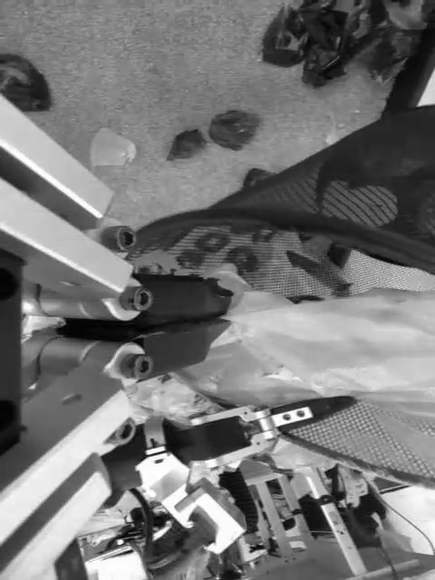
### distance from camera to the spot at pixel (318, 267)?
Looks like 57.7 centimeters.

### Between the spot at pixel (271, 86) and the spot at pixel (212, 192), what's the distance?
About 17.9 centimeters apart.

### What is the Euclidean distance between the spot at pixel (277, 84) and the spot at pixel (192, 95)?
~9.7 centimeters

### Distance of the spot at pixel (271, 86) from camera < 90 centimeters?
yes

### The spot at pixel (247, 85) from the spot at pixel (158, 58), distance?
About 10.1 centimeters apart.

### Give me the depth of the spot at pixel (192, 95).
Somewhere near 42.2 centimeters.

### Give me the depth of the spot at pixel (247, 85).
The depth is 42.7 centimeters.

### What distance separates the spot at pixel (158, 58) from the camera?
Roughly 38.2 centimeters.

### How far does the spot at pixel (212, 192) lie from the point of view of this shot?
I'd say 54.5 centimeters.

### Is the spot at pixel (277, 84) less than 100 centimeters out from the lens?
yes

